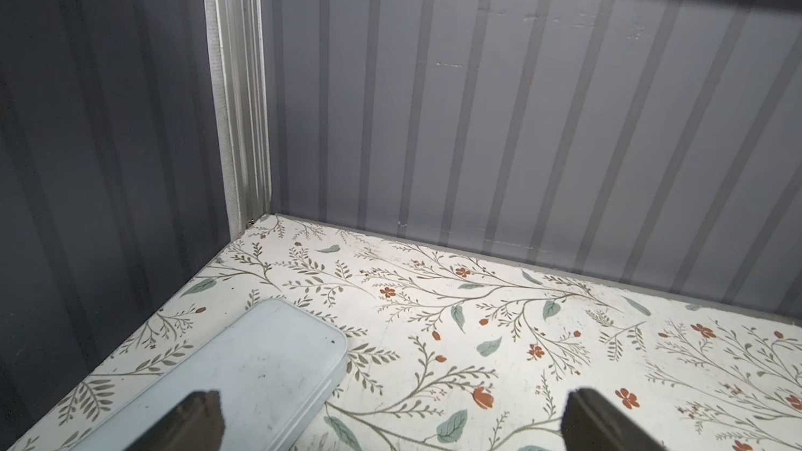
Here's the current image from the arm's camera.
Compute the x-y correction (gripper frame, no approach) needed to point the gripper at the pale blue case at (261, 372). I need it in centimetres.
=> Left 8.3cm, down 11.5cm.
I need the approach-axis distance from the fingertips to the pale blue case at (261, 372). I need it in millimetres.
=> ~106mm.
